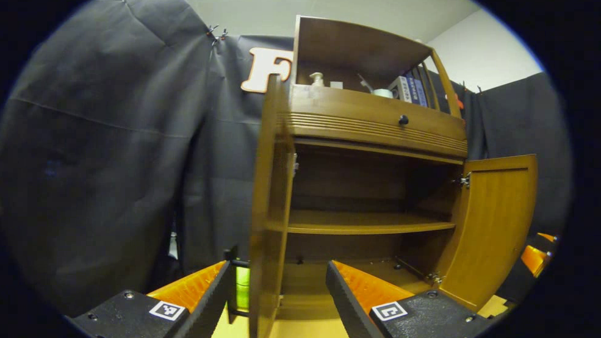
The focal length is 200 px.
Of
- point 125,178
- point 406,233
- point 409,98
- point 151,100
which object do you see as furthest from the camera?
point 406,233

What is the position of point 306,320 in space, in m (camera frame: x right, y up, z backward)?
(0.033, -0.481, -0.394)

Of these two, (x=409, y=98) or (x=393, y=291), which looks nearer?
(x=393, y=291)

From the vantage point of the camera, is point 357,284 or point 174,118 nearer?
point 357,284

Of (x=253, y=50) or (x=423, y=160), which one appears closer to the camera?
(x=423, y=160)

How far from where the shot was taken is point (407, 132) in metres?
0.403

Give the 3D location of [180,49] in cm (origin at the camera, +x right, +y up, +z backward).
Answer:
(-40.3, 48.9, -46.4)

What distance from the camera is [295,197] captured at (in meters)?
0.745

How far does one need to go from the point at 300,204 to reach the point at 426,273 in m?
0.587

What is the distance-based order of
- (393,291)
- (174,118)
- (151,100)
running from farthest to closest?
(174,118)
(151,100)
(393,291)

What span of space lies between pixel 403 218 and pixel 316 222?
0.313m

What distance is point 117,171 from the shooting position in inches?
12.09

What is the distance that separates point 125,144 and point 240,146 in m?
0.448

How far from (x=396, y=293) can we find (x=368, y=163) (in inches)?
27.04

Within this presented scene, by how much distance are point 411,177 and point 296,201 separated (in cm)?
48.1

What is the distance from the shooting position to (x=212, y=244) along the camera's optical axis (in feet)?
2.267

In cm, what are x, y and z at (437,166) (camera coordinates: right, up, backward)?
(46.8, 1.4, -54.8)

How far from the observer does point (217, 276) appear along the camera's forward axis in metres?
0.103

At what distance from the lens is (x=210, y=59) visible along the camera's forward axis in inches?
26.13

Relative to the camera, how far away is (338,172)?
2.406 ft

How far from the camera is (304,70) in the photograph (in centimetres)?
71.0

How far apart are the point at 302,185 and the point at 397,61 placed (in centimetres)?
70.4

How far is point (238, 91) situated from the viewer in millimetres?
743
